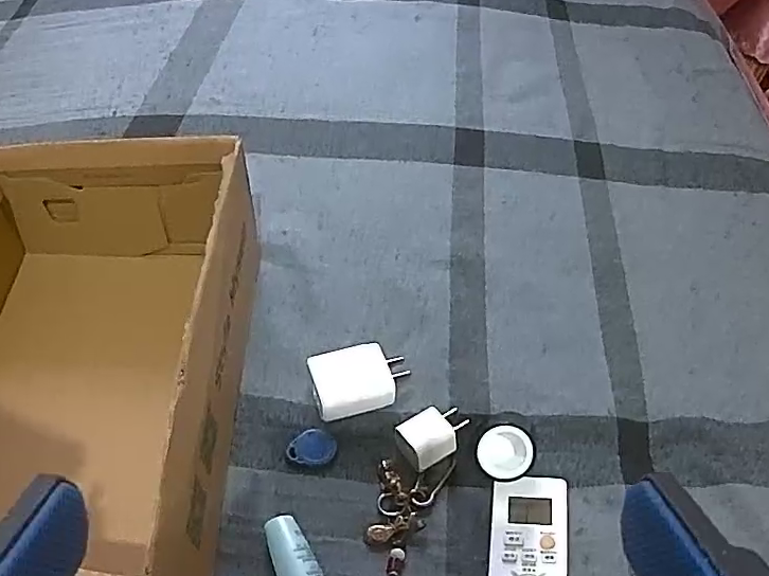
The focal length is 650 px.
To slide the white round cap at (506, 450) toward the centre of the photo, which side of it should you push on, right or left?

right

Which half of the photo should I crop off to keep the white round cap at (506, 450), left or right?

left

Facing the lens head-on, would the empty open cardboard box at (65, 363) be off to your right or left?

right

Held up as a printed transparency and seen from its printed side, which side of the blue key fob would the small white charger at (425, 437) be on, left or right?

right

